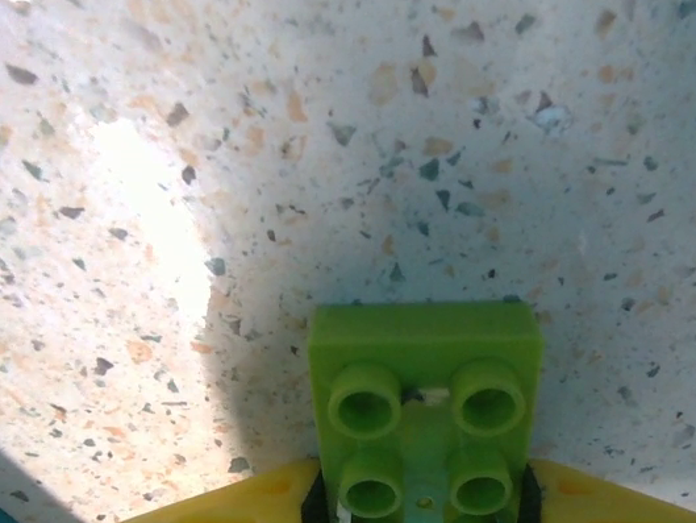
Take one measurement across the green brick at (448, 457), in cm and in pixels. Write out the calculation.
Real size ≈ 3.1 cm
Opposite edges: (322, 460), (527, 456)
Apparent size = √((527 − 322)² + (460 − 456)²) = 205 px
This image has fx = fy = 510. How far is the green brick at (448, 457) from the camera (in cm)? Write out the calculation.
Depth = focal length × real size / apparent size = 510 × 3.1 / 205 = 7.7 cm
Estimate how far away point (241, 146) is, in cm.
6.3
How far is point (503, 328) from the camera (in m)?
0.070
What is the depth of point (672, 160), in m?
0.066
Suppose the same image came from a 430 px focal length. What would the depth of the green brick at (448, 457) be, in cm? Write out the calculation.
Depth = focal length × real size / apparent size = 430 × 3.1 / 205 = 6.5 cm
